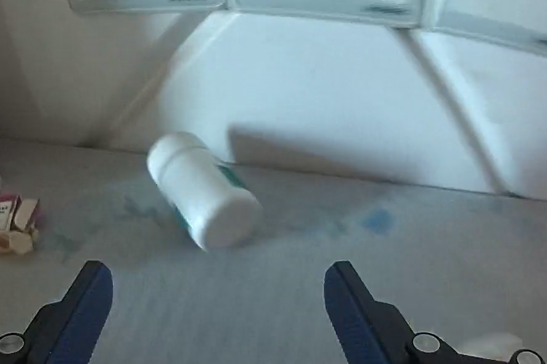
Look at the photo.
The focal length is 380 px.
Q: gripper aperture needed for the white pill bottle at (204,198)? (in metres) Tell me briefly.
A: About 0.027 m, judging by the image.
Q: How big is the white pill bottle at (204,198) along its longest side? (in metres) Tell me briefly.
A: It's 0.060 m long.
